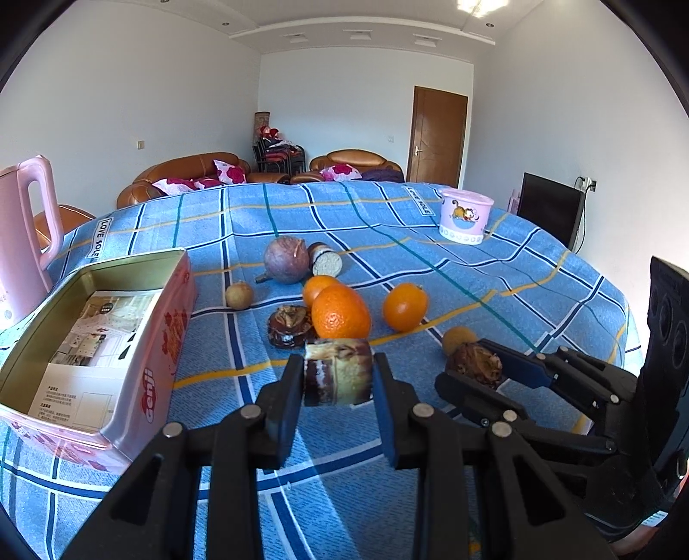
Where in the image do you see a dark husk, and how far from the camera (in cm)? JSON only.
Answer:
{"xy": [289, 326], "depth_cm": 18.1}

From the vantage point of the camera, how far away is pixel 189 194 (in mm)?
395

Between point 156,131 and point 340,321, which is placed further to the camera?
point 156,131

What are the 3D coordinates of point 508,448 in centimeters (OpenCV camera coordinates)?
(5.0, 4.5, 5.5)

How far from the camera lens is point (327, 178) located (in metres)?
3.20

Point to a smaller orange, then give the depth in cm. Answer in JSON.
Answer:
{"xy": [405, 306], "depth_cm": 19.7}

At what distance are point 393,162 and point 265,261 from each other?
4208 millimetres

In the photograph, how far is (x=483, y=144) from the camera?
289.8 cm

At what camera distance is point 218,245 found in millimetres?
326

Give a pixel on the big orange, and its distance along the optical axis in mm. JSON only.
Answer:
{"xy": [340, 311], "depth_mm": 171}

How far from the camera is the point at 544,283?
303mm

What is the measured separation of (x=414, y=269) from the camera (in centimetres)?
30.1

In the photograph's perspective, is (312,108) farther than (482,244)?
Yes

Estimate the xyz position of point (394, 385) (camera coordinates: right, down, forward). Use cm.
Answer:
(2.1, 3.4, 9.2)

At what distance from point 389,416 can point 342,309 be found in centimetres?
9.9

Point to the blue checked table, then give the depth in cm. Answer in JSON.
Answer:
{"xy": [495, 276], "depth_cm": 29.5}

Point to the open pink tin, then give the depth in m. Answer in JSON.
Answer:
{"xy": [150, 379], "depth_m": 0.116}

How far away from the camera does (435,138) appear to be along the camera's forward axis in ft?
11.44

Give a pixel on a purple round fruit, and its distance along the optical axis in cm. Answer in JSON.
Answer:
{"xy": [286, 261], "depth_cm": 24.0}

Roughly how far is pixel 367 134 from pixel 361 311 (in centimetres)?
429.4

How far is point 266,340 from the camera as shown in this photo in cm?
19.2

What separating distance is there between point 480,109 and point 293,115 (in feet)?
9.82

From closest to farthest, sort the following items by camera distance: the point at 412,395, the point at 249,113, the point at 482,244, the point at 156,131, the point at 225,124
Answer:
the point at 412,395
the point at 482,244
the point at 156,131
the point at 225,124
the point at 249,113
